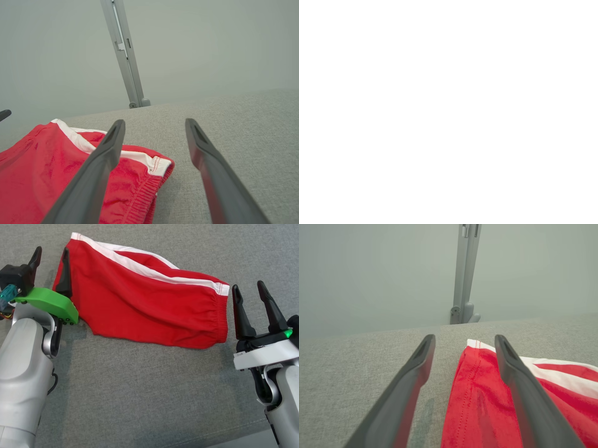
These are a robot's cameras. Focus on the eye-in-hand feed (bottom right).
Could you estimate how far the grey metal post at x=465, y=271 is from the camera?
Approx. 502 millimeters.
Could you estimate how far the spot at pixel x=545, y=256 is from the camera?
Approx. 522 millimeters.
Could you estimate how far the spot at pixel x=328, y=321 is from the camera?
Approx. 498 millimeters.
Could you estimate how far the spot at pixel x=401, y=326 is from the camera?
Approx. 571 millimeters.
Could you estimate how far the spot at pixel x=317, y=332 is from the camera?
Approx. 513 millimeters.
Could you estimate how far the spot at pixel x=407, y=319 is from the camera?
Approx. 560 millimeters.
